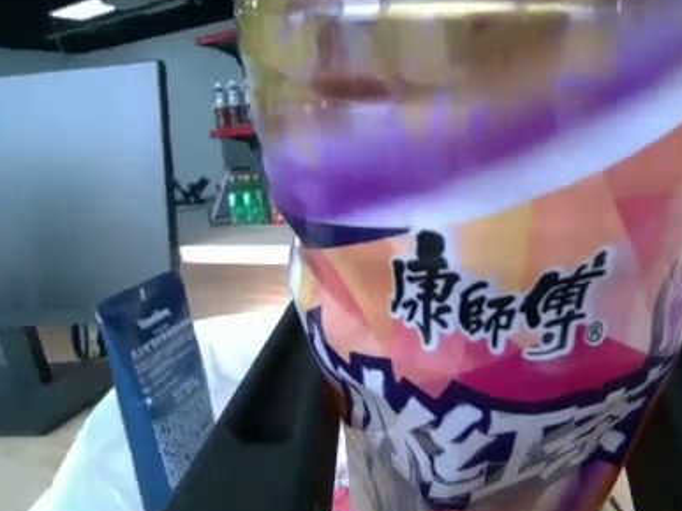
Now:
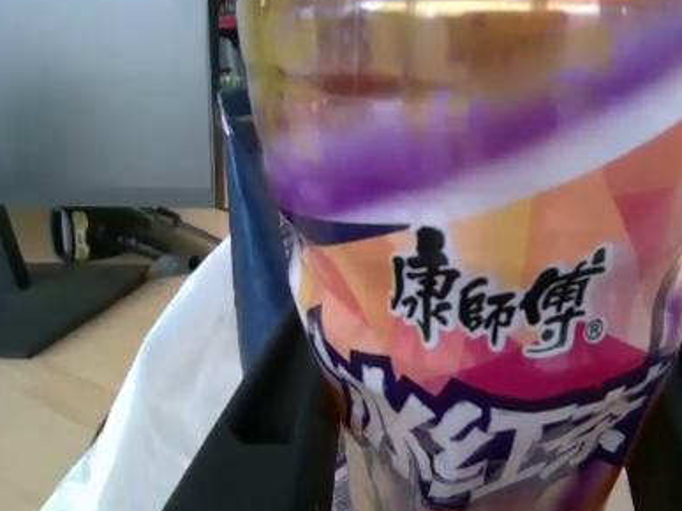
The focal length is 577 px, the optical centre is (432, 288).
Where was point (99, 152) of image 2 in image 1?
[94, 283]
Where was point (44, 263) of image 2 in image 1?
[64, 362]
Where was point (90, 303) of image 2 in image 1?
[93, 392]
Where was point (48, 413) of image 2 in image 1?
[47, 471]
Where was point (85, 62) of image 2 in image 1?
[85, 222]
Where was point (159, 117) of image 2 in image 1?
[133, 257]
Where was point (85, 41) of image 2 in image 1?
[85, 208]
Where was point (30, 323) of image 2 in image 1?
[47, 409]
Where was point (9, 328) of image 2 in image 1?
[32, 413]
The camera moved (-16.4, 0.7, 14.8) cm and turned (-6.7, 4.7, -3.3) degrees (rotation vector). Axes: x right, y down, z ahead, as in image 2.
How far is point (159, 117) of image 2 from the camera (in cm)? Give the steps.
In image 1: (133, 257)
Lens distortion: small
Corrected for the turn = (133, 257) rotated by (6.7, -4.7, 3.3) degrees = (69, 166)
Shift in x = 69 - 159 = -90 px
Pixels from centre = 69 - 432 = -363 px
Depth = (focal length · move right - pixels from centre · move ahead) / shift = (577 · (-16.4) - (-363) · 14.8) / (-90) = (-9462.8 - (-5372.4)) / (-90) = -4090.4 / (-90) = 45.4 cm
